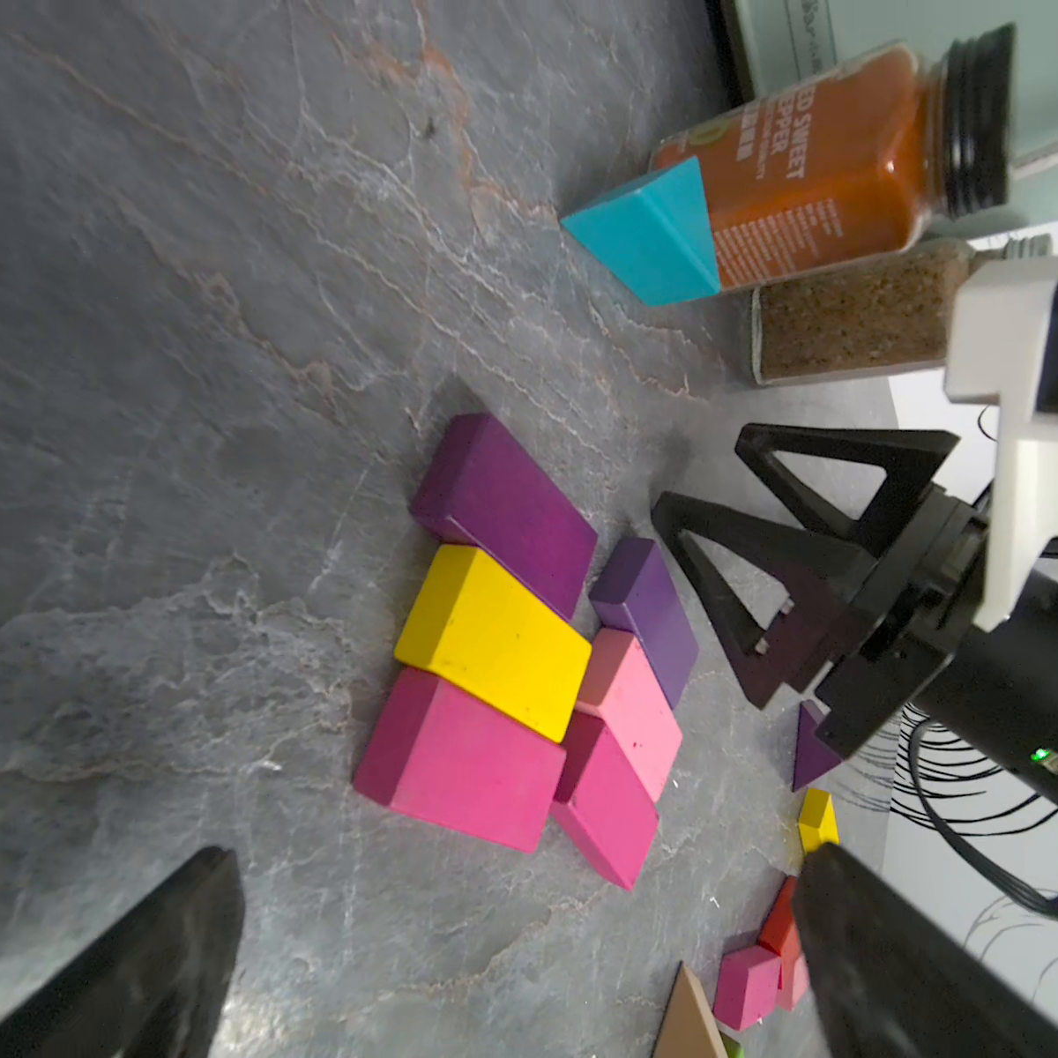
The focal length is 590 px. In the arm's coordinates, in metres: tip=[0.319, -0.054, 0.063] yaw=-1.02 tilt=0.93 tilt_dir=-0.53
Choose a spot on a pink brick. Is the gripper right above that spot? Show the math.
Pink brick: pixel (458, 765)
Spot straight below the gripper: (320, 763)
Error right in the picture ≈ 0.028 m
Error up in the picture ≈ -0.006 m
Picture right, in the arm's axes = (cos(yaw), sin(yaw)) = (cos(-1.02), sin(-1.02)) = (0.523, -0.852)
Picture up, in the arm's axes = (-sin(yaw), cos(yaw)) = (0.852, 0.523)
Move = error right * picture right + error up * picture up = 0.028 * (0.523, -0.852) + (-0.006) * (0.852, 0.523) = (0.010, -0.027) m
Goal = tip + move = (0.319, -0.054) + (0.010, -0.027) = (0.329, -0.081) m
Length of the move = sqrt(0.010^2 + (-0.027)^2) = 0.029 m
Lined up (within 0.02 m)? 0.029 >= 0.02, so no
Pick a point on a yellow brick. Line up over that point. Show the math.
Yellow brick: pixel (481, 633)
Spot straight below the gripper: (320, 763)
Error right in the picture ≈ 0.036 m
Error up in the picture ≈ 0.022 m
Picture right, in the arm's axes = (cos(yaw), sin(yaw)) = (cos(-1.02), sin(-1.02)) = (0.523, -0.852)
Picture up, in the arm's axes = (-sin(yaw), cos(yaw)) = (0.852, 0.523)
Move = error right * picture right + error up * picture up = 0.036 * (0.523, -0.852) + 0.022 * (0.852, 0.523) = (0.038, -0.019) m
Goal = tip + move = (0.319, -0.054) + (0.038, -0.019) = (0.357, -0.073) m
Length of the move = sqrt(0.038^2 + (-0.019)^2) = 0.042 m
Lined up to begin with (within 0.02 m)? 0.042 >= 0.02, so no
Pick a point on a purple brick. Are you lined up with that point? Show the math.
Purple brick: pixel (488, 501)
Spot straight below the gripper: (320, 763)
Error right in the picture ≈ 0.039 m
Error up in the picture ≈ 0.054 m
Picture right, in the arm's axes = (cos(yaw), sin(yaw)) = (cos(-1.02), sin(-1.02)) = (0.523, -0.852)
Picture up, in the arm's axes = (-sin(yaw), cos(yaw)) = (0.852, 0.523)
Move = error right * picture right + error up * picture up = 0.039 * (0.523, -0.852) + 0.054 * (0.852, 0.523) = (0.066, -0.005) m
Goal = tip + move = (0.319, -0.054) + (0.066, -0.005) = (0.385, -0.059) m
Length of the move = sqrt(0.066^2 + (-0.005)^2) = 0.066 m
Lined up (within 0.02 m)? 0.066 >= 0.02, so no
